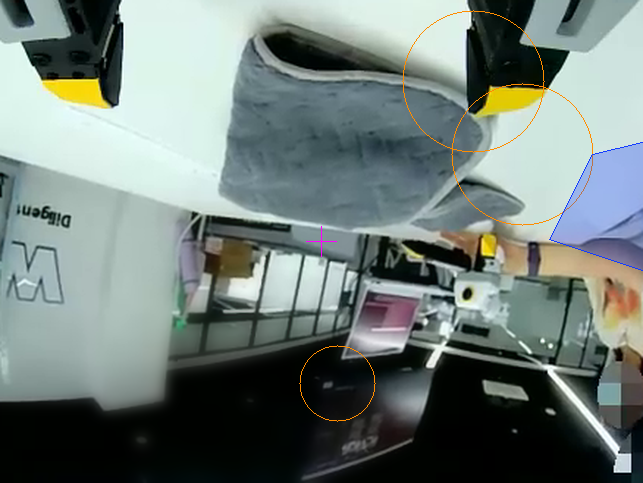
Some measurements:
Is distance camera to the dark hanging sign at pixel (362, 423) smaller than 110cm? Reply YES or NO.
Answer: YES
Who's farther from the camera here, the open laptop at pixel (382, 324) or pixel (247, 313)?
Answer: pixel (247, 313)
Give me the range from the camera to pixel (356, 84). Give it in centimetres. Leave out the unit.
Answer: 14.2
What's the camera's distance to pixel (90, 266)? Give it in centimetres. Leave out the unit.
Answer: 207.4
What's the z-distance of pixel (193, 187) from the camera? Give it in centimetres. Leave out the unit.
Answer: 62.8
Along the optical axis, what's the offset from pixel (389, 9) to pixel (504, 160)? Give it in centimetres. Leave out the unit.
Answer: 11.9
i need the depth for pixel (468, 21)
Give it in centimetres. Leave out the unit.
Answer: 9.7
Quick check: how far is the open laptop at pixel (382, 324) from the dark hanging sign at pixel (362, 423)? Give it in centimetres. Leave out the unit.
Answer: 34.0
